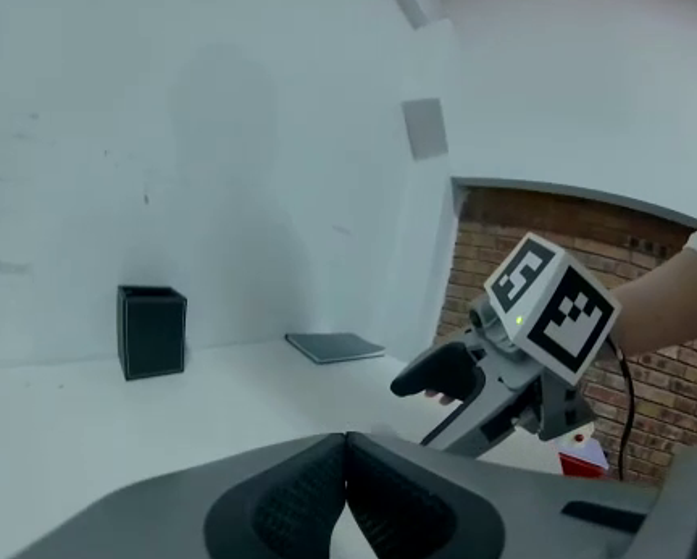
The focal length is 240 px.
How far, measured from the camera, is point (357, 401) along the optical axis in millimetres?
374

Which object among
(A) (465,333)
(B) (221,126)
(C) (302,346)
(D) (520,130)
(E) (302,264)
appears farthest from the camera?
(D) (520,130)

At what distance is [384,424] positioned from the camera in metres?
0.321

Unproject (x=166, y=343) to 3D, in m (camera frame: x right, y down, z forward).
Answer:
(-0.265, 0.085, 0.298)

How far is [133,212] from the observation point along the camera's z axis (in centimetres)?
30.8

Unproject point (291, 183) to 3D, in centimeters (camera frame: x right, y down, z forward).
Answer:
(-13.0, -22.3, 54.8)

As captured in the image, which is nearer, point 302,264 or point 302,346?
point 302,346

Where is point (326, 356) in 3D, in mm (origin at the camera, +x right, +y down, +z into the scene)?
(-49, 170, 521)

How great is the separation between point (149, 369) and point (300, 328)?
1.298 feet

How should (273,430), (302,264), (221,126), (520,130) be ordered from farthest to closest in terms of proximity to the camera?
(520,130), (302,264), (221,126), (273,430)

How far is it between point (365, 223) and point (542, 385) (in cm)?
72.4

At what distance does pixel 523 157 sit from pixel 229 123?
0.979m

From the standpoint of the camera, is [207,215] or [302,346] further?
[302,346]

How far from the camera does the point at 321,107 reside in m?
0.577

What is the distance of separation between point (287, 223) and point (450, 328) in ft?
2.878

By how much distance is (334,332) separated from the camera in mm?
759

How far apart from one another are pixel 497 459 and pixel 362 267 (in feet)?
2.158

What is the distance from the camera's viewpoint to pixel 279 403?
1.048ft

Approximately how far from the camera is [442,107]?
32.92 inches

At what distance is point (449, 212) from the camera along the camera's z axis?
3.301 feet

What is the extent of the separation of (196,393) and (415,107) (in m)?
1.109

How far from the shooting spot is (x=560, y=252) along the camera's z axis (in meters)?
0.120
